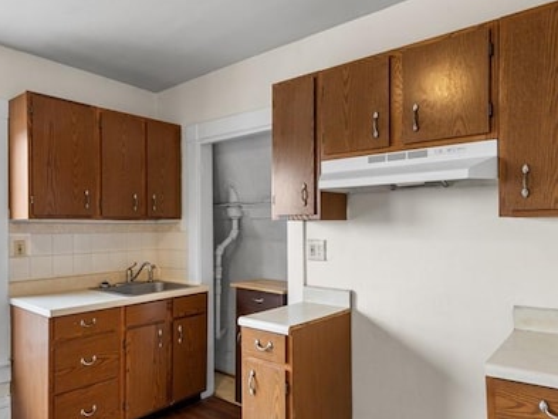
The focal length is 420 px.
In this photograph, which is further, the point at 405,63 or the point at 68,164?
the point at 68,164

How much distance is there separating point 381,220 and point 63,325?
1872 millimetres

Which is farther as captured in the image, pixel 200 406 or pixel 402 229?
pixel 200 406

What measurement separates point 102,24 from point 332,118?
1457mm

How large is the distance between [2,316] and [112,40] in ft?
6.26

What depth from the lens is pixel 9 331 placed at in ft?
8.18

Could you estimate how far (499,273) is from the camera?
6.73 feet

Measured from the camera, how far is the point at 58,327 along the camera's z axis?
2.21 meters

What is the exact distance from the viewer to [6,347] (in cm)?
247

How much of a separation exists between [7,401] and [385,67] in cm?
295

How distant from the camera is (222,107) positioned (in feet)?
10.4

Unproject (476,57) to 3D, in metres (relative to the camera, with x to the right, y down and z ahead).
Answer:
(0.79, -0.61, 1.90)

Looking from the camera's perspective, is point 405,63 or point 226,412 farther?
point 226,412

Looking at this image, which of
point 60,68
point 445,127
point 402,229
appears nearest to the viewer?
point 445,127

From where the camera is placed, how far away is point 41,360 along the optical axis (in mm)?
2212

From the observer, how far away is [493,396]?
151cm

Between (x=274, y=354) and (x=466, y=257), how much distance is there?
39.9 inches

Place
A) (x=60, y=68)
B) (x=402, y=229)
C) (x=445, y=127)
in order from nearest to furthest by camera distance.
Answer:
(x=445, y=127), (x=402, y=229), (x=60, y=68)

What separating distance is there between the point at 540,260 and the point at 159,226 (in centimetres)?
270

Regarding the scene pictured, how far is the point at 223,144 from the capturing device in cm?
396

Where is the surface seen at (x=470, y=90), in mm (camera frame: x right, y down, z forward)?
(767, -482, 1895)

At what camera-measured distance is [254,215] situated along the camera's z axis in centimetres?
383

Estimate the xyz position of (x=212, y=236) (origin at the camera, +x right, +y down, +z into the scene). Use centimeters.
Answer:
(-56, 22, 340)
